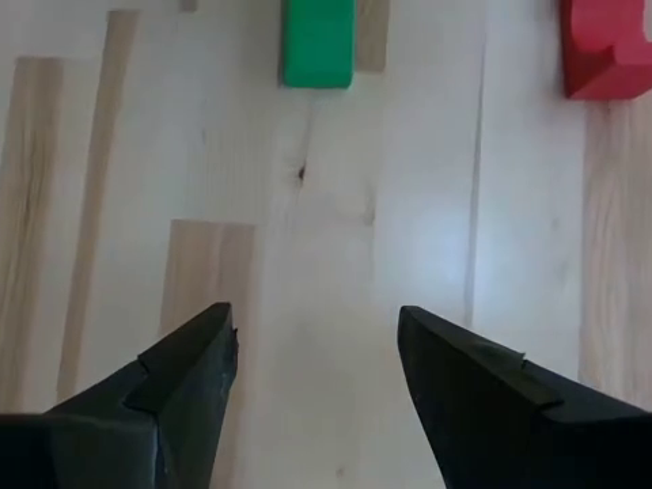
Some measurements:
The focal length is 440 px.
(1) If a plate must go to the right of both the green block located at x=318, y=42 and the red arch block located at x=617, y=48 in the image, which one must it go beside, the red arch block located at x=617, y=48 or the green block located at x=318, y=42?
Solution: The red arch block
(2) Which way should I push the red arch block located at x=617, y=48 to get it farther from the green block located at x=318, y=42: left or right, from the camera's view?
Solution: Right
